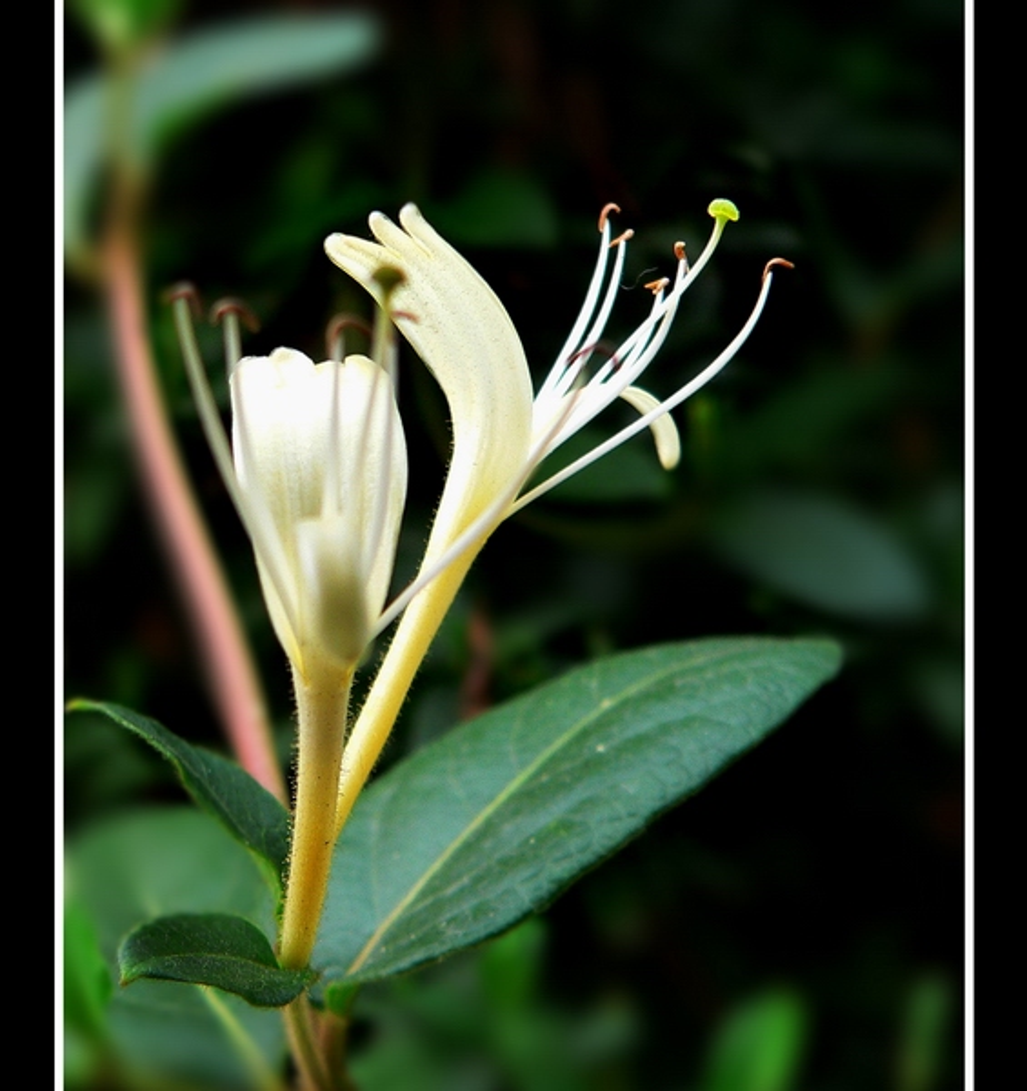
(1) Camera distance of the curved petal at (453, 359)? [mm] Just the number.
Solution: 114
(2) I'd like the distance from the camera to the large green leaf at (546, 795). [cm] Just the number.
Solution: 12.3
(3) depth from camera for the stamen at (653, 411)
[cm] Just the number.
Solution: 11.6
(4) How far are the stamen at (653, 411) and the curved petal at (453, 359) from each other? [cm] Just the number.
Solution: 1.2
